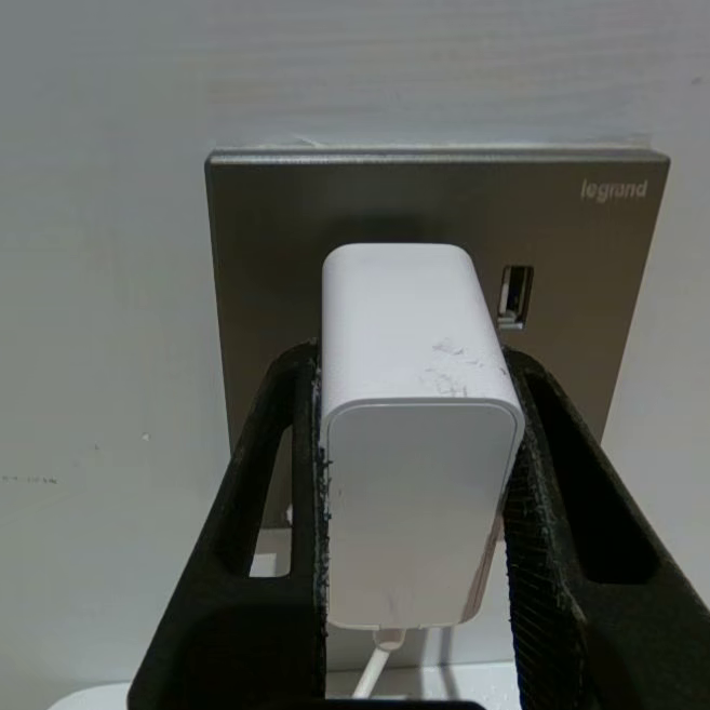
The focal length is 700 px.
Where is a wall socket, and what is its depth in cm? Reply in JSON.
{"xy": [258, 215], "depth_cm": 13.6}
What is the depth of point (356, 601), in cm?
13.7
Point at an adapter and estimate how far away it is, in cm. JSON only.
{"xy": [416, 432], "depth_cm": 11.1}
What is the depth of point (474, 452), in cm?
11.4
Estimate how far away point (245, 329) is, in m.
0.149
